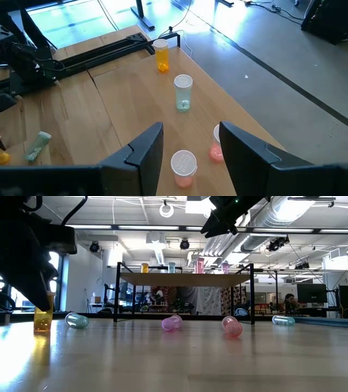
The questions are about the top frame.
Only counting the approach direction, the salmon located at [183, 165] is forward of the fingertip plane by 0.044 metres.
